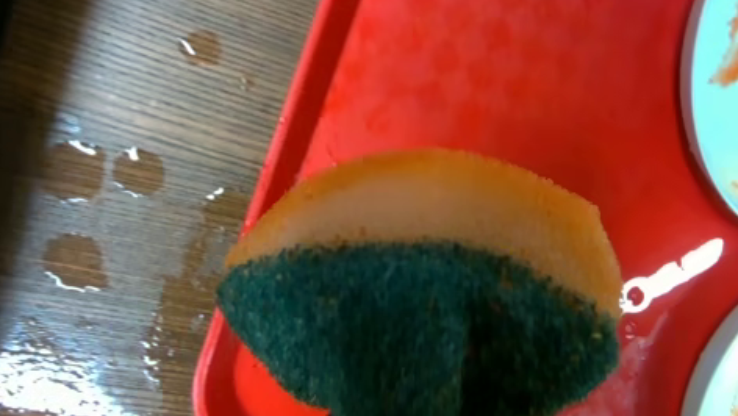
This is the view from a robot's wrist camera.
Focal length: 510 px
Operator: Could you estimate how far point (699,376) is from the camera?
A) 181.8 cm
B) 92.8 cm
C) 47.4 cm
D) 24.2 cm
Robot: D
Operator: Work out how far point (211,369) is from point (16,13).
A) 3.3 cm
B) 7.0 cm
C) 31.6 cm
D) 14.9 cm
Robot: D
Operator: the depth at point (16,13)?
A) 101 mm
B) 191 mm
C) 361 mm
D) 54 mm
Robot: B
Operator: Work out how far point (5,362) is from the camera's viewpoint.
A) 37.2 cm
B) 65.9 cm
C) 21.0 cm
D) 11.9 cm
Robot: C
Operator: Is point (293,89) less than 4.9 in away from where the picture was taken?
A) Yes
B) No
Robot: B
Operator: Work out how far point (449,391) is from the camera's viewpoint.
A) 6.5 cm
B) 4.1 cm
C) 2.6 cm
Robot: A
